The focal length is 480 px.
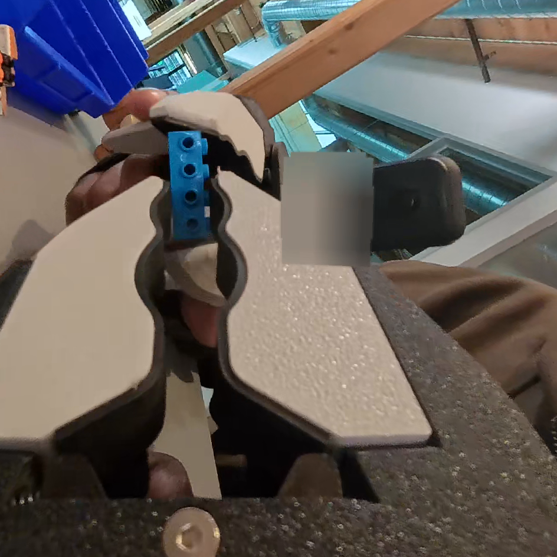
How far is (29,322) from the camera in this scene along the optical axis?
0.249 ft

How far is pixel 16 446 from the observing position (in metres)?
0.061

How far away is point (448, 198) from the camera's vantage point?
0.781ft

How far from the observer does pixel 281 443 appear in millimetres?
73

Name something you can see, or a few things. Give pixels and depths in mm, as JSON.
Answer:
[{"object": "blue lego brick", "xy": [187, 187], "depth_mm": 129}]

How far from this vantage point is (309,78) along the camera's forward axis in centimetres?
181.7

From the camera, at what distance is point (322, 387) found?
75mm

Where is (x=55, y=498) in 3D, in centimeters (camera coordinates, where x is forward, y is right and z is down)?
(5.7, -2.7, 2.6)

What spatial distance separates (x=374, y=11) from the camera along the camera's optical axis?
1.765 metres

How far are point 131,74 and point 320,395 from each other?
18.34 inches

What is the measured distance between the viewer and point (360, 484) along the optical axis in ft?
0.219

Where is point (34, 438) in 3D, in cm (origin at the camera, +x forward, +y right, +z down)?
(6.2, -3.3, 2.1)

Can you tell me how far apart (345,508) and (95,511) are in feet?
0.090
